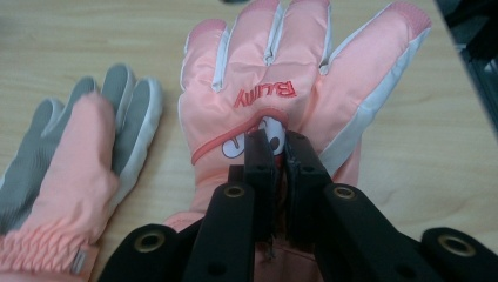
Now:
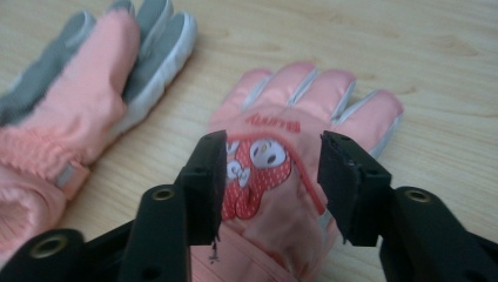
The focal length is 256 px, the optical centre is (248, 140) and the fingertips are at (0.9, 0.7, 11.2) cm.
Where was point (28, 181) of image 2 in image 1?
[44, 279]
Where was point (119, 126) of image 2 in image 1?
[115, 198]
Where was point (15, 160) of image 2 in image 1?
[26, 262]
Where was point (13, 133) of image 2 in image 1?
[18, 237]
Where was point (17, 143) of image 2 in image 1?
[24, 246]
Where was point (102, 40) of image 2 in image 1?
[82, 125]
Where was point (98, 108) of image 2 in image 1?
[95, 189]
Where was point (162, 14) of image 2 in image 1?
[126, 85]
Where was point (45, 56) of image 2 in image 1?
[23, 152]
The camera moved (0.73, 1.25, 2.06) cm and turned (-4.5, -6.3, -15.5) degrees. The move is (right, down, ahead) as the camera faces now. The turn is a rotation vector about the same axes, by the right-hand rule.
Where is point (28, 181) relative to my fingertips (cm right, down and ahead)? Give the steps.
Same point in image 1: (44, 279)
Lens distortion: small
Without the rotation = (44, 279) rotated by (4.5, 6.3, 15.5) degrees = (68, 196)
Shift in x = 68 − 28 = 40 px
Pixels from centre = 68 − 248 = -180 px
Depth = (focal length × move right − pixels from centre × move ahead) / shift = (256 × 0.73 − (-180) × 2.06) / 40 = (186.88 − (-370.8)) / 40 = 557.68 / 40 = 13.9 cm
Right of the camera ≈ -12.1 cm
Down from the camera ≈ 2.2 cm
From the fingertips = (right, down, depth) − fingertips = (-12.1, 2.2, 13.9) − (0.9, 0.7, 11.2) = (-13.0, 1.5, 2.7) cm
Between the fingers? no
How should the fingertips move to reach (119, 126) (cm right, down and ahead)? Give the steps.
Same point in image 1: (115, 198)
Lens distortion: small
Without the rotation = (115, 198) rotated by (4.5, 6.3, 15.5) degrees = (142, 143)
Shift in x = 142 − 119 = 23 px
Pixels from centre = 142 − 248 = -106 px
Depth = (focal length × move right − pixels from centre × move ahead) / shift = (256 × 0.73 − (-106) × 2.06) / 23 = (186.88 − (-218.36)) / 23 = 405.24 / 23 = 17.6 cm
Right of the camera = (x − centre x) × depth / focal length = (119 − 248) × 17.6 / 256 = -8.9 cm
Down from the camera = (y − centre y) × depth / focal length = (126 − 140) × 17.6 / 256 = -1.0 cm
From the fingertips = (right, down, depth) − fingertips = (-8.9, -1.0, 17.6) − (0.9, 0.7, 11.2) = (-9.8, -1.7, 6.4) cm
Between the fingers? no
